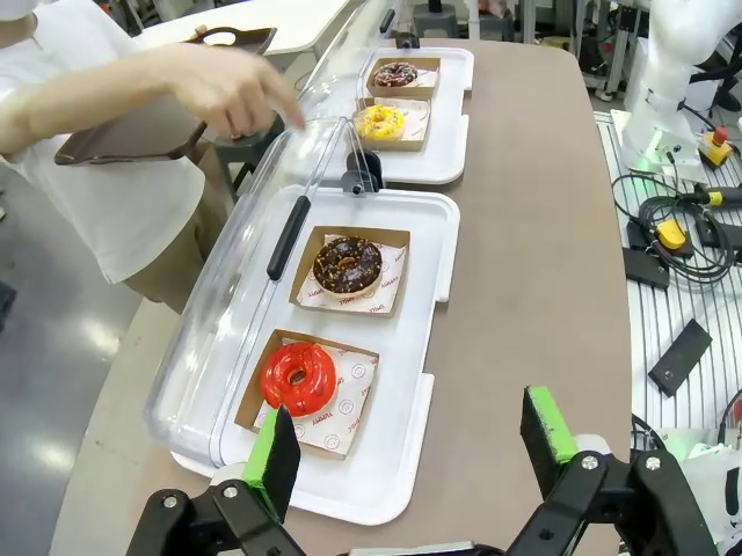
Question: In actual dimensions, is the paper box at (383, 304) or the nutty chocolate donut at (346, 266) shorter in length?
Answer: nutty chocolate donut

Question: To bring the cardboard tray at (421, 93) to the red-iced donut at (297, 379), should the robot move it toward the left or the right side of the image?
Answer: left

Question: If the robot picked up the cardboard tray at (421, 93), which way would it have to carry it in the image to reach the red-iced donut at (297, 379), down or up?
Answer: down

